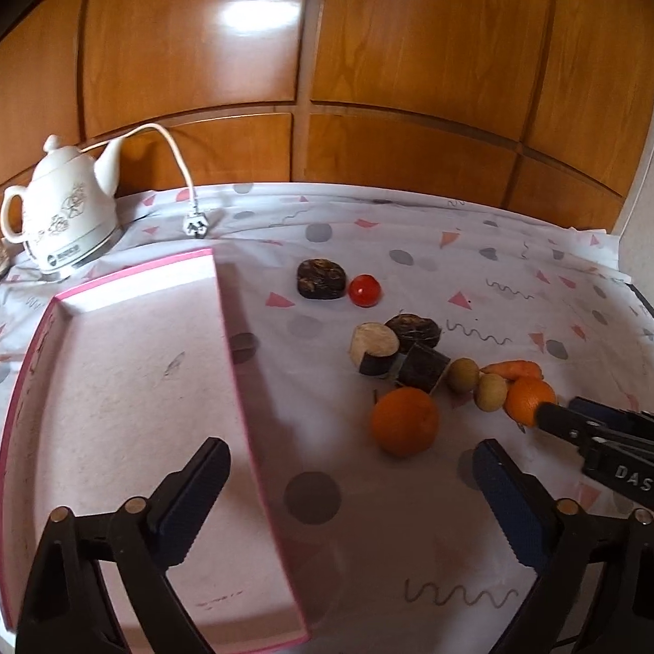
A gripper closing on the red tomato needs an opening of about 3.0 cm.
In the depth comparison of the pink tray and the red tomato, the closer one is the pink tray.
